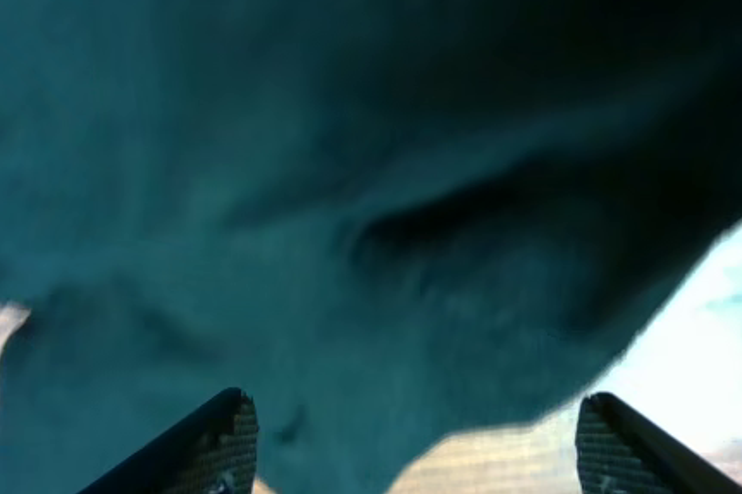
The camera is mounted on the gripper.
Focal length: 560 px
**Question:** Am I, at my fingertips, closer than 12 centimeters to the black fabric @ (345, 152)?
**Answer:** yes

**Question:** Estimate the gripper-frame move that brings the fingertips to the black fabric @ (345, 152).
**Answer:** left by 1.6 centimeters, then up by 3.1 centimeters, then forward by 5.1 centimeters

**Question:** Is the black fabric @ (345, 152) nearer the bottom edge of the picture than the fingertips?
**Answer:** no

